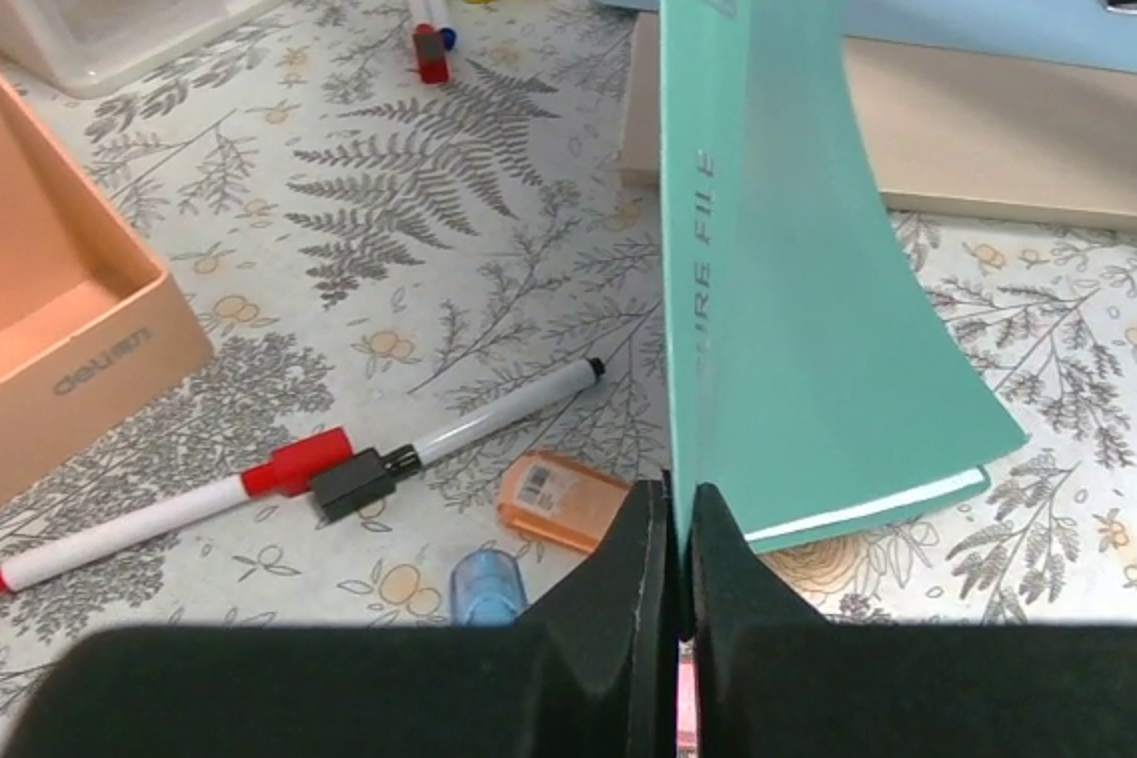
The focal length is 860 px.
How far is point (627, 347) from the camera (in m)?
0.323
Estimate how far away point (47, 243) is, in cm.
29.4
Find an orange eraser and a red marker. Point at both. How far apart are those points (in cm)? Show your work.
Orange eraser: pixel (559, 501), depth ≈ 27.0 cm
Red marker: pixel (145, 521), depth ≈ 25.7 cm
Difference across the image ≈ 12.4 cm
Depth difference = 27.0 - 25.7 = 1.3 cm
Total distance = sqrt(difference across the image^2 + depth difference^2) = sqrt(12.4^2 + 1.3^2) = 12.5 cm
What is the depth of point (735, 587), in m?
0.094
